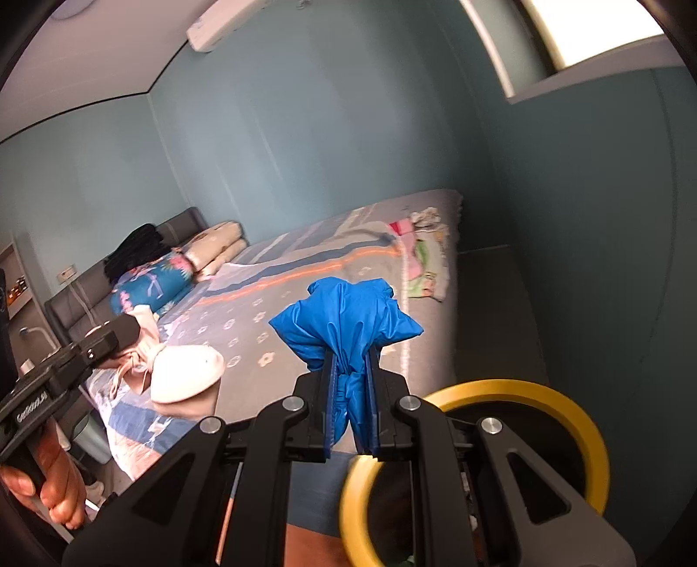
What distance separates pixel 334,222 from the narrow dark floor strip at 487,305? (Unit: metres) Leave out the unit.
1.07
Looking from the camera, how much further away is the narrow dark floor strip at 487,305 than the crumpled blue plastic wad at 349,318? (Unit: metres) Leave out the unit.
1.06
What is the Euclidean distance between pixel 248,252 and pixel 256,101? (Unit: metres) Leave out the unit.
1.21
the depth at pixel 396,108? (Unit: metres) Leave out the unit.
1.36
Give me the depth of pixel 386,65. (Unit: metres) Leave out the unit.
1.22
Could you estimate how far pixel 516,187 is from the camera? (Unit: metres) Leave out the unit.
0.90
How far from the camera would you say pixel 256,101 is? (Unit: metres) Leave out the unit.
1.60
